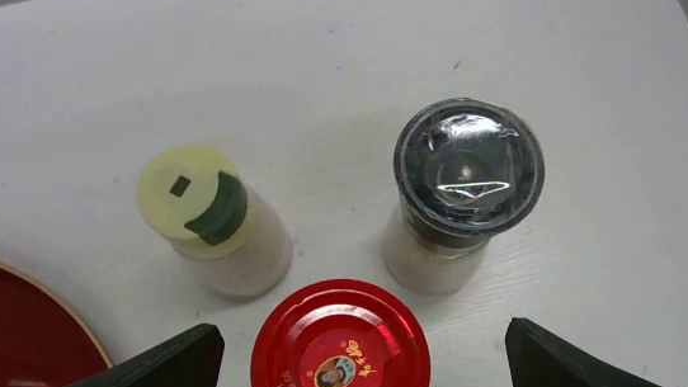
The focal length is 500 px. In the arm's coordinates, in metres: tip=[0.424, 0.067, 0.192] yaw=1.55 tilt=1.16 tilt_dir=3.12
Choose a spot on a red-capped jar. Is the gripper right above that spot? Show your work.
Red-capped jar: at (342, 358)
Spot straight below the gripper: (365, 348)
Gap right in the picture ≈ -0.008 m
Gap up in the picture ≈ -0.003 m
Picture right, in the arm's axes = (cos(yaw), sin(yaw)) = (cos(1.55), sin(1.55)) = (0.021, 1.000)
Picture up, in the arm's axes = (-sin(yaw), cos(yaw)) = (-1.000, 0.021)
Move = gap right × picture right + gap up × picture up = -0.008 × (0.021, 1.000) + (-0.003) × (-1.000, 0.021) = (0.003, -0.008) m
Goal = tip + move = (0.424, 0.067) + (0.003, -0.008) = (0.427, 0.059) m
Length of the move = √(0.003² + (-0.008)²) = 0.009 m
Lined up (within 0.02 m)? 0.009 < 0.02, so yes
